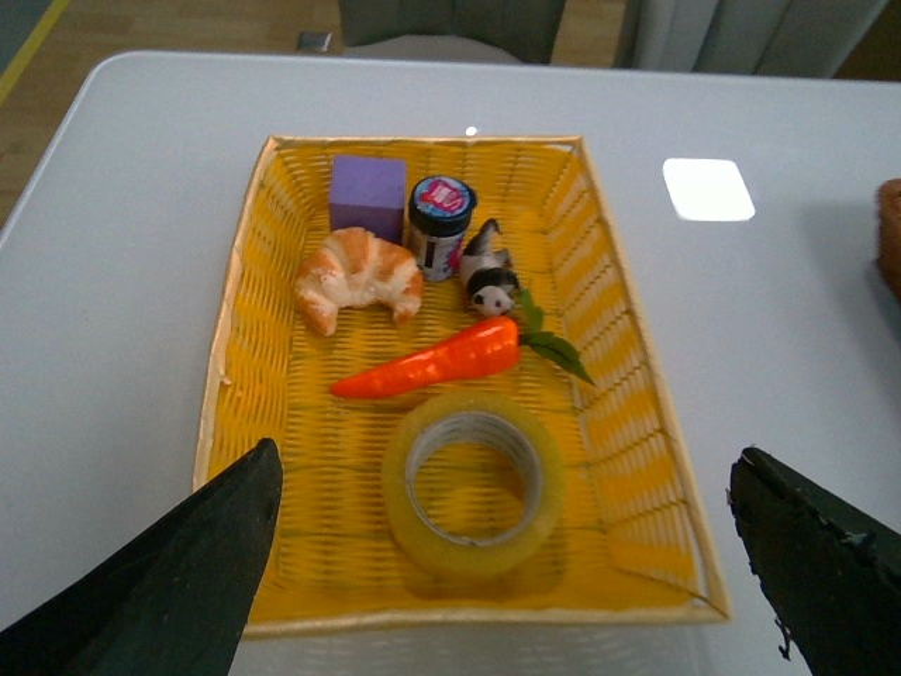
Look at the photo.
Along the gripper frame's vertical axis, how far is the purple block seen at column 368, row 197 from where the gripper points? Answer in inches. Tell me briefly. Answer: You'd move 1.9 in down.
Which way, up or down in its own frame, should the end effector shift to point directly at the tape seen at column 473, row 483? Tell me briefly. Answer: It's down.
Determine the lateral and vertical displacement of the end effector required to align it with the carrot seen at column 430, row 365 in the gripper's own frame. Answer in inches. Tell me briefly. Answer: Shift 0.9 in left and 5.5 in down.
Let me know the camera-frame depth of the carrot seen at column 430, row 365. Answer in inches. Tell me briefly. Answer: 15.6 in or so.
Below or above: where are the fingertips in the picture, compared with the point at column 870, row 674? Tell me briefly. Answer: The fingertips appear above the point at column 870, row 674 in the picture.
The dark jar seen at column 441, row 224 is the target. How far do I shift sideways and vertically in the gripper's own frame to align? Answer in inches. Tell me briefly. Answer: Move 0.6 in left and 2.2 in down.
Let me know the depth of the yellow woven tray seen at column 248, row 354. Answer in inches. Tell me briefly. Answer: 14.7 in or so.
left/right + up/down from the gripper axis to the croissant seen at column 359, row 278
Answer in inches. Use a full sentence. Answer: It's 3.0 in left and 3.8 in down in the gripper's frame.
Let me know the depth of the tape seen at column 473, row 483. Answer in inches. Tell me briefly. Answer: 15.0 in or so.
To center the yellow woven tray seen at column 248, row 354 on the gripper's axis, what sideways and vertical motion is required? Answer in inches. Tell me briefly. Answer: You'd move 5.6 in left and 4.8 in down.
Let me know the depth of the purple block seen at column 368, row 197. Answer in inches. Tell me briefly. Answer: 16.8 in or so.
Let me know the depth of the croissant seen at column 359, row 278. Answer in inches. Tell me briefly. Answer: 16.5 in or so.
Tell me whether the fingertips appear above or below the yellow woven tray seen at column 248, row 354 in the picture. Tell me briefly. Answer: In the picture, the fingertips are below the yellow woven tray seen at column 248, row 354.
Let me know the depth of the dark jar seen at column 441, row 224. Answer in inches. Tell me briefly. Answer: 15.8 in or so.
